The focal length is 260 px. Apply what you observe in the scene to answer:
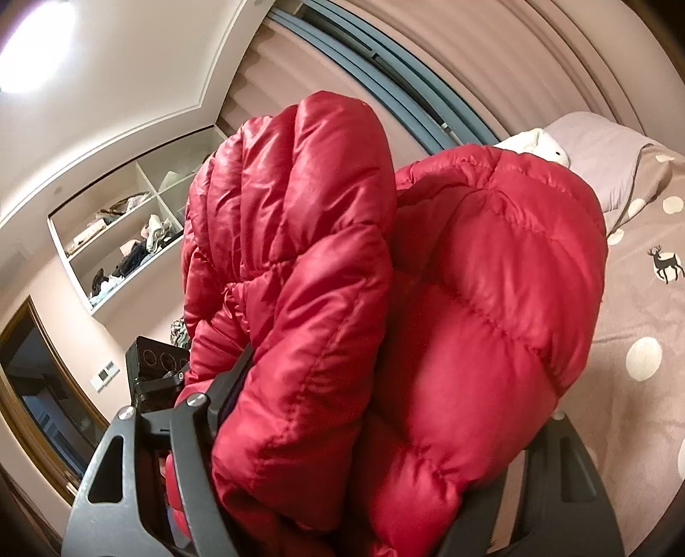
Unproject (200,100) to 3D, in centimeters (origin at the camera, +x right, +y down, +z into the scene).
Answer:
(-112.1, -142.5, 148.4)

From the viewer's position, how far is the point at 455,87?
91.0 cm

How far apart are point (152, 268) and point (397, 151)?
5.391 ft

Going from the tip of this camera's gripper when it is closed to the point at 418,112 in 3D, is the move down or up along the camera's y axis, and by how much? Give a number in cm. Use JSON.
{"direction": "up", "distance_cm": 90.4}

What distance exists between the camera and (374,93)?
116.5 cm

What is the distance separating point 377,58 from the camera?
1.056 m

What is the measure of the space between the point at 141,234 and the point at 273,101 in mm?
1329

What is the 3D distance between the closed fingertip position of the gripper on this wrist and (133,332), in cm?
180.9

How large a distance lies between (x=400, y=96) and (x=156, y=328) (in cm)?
199.9

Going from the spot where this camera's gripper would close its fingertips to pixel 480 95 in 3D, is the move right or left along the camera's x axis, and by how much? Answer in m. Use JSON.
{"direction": "right", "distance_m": 0.643}

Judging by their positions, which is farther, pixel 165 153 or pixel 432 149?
pixel 165 153

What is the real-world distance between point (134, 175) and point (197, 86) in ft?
2.739

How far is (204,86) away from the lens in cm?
137.4

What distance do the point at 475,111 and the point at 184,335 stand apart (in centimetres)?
200.0

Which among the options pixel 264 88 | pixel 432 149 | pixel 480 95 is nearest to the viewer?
pixel 480 95

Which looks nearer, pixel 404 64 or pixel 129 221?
pixel 404 64

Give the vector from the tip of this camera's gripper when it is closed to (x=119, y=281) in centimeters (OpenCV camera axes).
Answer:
(-142.5, -3.7, 110.9)

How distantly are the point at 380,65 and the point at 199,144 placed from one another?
1688mm

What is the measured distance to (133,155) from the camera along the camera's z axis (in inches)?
54.59

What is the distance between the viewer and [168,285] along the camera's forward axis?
1.519 metres

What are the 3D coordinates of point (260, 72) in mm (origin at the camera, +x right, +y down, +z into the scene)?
(-586, -1487, 1367)

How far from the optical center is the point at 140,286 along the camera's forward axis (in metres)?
1.343

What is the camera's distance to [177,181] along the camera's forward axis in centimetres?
161.1

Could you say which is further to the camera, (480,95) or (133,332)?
(133,332)

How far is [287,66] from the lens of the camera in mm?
1264

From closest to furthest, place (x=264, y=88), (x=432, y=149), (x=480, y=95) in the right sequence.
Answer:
(x=480, y=95), (x=432, y=149), (x=264, y=88)

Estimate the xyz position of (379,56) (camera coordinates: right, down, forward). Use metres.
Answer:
(0.203, -1.226, 1.039)
